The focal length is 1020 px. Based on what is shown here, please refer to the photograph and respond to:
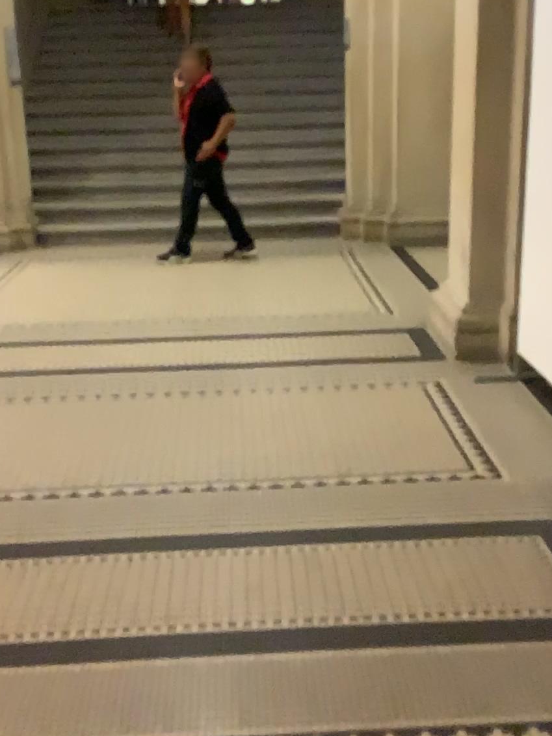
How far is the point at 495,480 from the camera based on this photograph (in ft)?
11.8

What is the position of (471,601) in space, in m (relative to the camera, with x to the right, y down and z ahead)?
(0.54, 0.65, 2.83)

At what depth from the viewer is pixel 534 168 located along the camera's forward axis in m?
4.37

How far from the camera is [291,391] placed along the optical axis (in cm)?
462

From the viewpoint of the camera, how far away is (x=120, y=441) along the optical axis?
4093mm

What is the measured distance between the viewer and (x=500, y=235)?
4.78m

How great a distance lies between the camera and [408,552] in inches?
123

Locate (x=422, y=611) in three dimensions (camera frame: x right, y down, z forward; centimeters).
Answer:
(40, 67, 279)

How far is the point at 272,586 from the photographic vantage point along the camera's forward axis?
2.94m

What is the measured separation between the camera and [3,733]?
90.1 inches

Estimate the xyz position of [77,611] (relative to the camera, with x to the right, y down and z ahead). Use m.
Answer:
(-0.55, 0.67, 2.83)

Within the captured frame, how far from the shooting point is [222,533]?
129 inches
